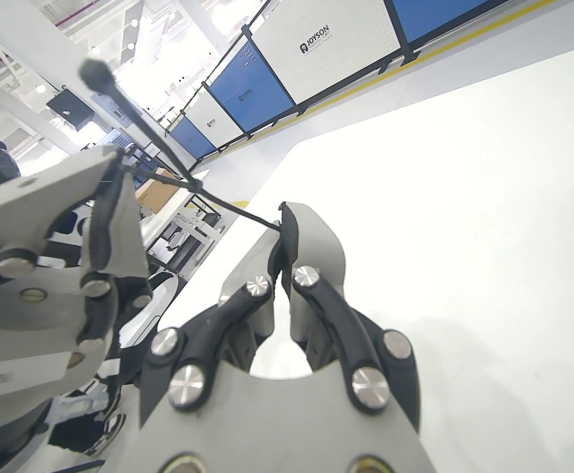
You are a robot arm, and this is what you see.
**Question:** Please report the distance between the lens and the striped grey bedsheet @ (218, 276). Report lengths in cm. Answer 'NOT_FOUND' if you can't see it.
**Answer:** NOT_FOUND

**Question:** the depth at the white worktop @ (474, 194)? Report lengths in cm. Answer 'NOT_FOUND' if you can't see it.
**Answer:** 24.5

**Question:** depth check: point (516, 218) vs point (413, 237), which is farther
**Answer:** point (413, 237)

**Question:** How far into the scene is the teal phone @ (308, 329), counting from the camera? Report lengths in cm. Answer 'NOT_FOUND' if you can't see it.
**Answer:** NOT_FOUND

